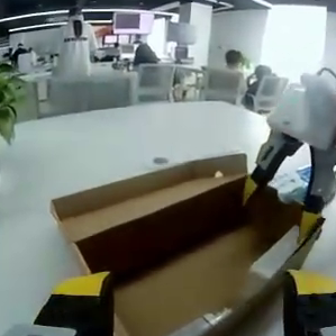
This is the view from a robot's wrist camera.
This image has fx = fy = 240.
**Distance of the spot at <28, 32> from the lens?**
It's 492.3 centimeters away.

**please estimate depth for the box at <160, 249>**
31.5 centimeters, roughly.

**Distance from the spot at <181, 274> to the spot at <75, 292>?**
About 24.0 centimeters.

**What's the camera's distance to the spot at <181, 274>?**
Roughly 29.9 centimeters.

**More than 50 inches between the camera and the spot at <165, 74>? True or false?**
True

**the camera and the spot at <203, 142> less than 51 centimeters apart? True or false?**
False

